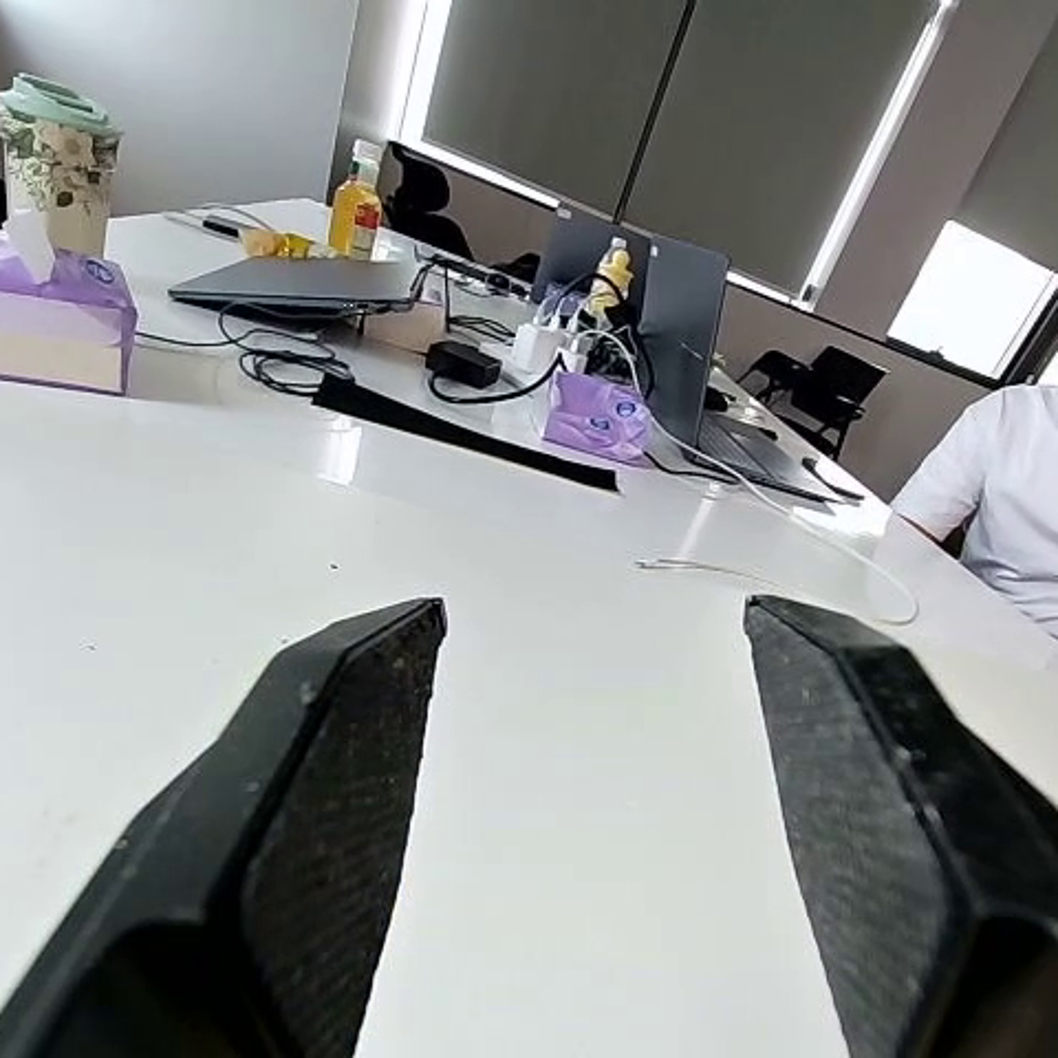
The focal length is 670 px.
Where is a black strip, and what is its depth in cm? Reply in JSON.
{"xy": [342, 395], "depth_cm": 58.8}
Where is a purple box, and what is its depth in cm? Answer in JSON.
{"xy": [5, 325], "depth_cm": 41.0}
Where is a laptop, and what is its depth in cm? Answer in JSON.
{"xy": [684, 287], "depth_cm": 87.2}
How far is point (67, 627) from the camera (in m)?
0.271
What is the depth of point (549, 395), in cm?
72.9
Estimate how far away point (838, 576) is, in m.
0.682
